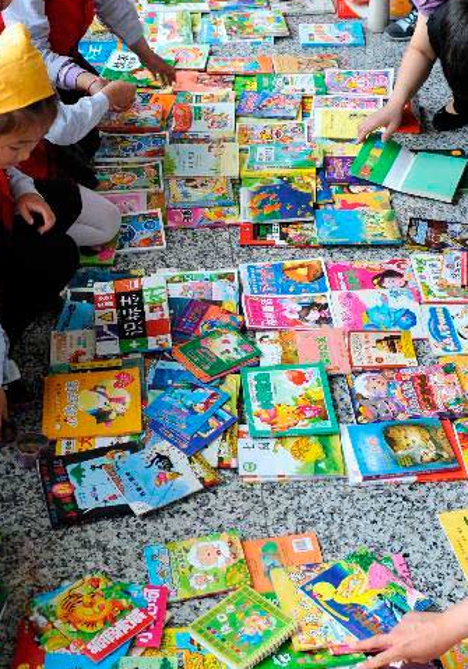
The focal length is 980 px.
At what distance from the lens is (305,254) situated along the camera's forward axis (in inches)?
104

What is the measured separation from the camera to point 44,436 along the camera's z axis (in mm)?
2199

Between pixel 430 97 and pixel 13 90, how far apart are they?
1654mm

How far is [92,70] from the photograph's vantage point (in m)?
3.03

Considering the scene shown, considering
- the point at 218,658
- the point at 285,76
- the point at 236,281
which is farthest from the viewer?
the point at 285,76

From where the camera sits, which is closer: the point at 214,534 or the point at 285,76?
the point at 214,534

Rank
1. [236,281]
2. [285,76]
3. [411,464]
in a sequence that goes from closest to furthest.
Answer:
[411,464] < [236,281] < [285,76]

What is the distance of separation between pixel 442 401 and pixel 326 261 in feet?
1.79

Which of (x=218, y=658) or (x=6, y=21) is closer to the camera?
(x=218, y=658)

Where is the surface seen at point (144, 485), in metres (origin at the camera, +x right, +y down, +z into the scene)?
(-0.19, 0.32, 2.08)

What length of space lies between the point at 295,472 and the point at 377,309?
541 mm

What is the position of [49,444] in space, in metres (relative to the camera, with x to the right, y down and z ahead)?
(-0.41, 0.25, 2.18)

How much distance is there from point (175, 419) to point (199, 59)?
1617 mm

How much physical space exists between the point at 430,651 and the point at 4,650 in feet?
2.51

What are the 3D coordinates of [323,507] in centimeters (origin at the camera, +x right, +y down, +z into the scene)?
(18, 36, 204)

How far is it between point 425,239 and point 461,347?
400 mm

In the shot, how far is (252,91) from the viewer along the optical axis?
320 cm

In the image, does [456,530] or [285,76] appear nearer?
[456,530]

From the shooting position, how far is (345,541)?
1.97 meters

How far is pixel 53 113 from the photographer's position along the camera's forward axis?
2.02 m

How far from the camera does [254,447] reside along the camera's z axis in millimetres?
2144

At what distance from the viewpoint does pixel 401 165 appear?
285 centimetres

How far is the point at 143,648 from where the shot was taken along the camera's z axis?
1791mm
